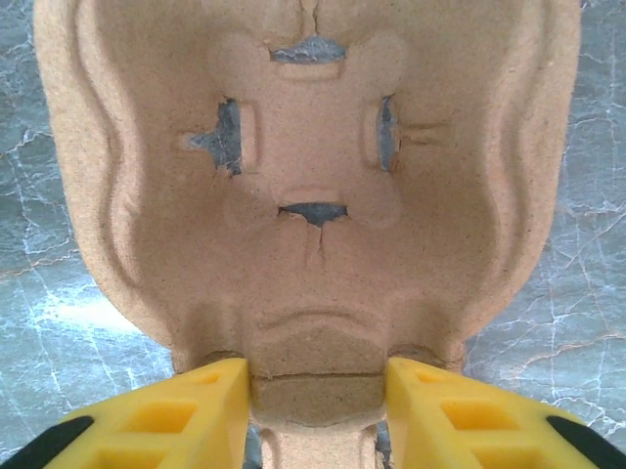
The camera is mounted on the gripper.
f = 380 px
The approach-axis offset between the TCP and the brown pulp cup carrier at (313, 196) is 0.041 m.
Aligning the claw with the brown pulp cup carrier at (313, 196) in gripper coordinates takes 0.001 m to the left and 0.031 m up.
